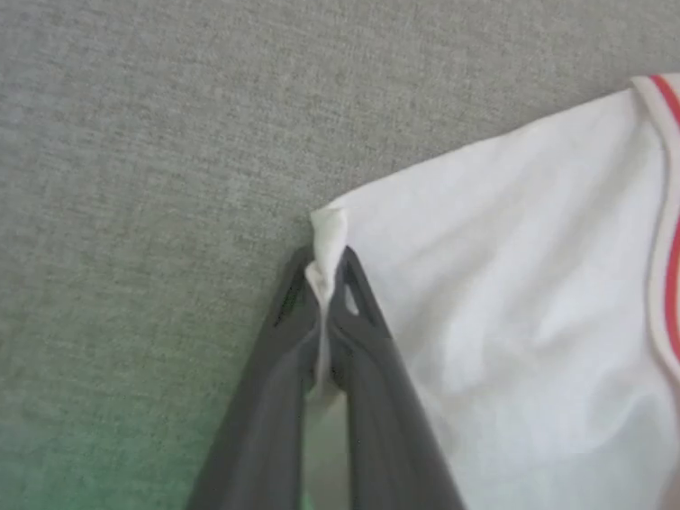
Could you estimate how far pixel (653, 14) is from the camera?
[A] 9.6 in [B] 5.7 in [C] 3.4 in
B
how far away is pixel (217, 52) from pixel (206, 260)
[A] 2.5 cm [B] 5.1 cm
B
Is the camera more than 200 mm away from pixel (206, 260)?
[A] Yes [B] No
B
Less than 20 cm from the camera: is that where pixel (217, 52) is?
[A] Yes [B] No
A
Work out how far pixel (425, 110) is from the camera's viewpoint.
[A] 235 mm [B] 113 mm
B
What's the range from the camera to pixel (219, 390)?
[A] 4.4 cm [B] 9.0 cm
B
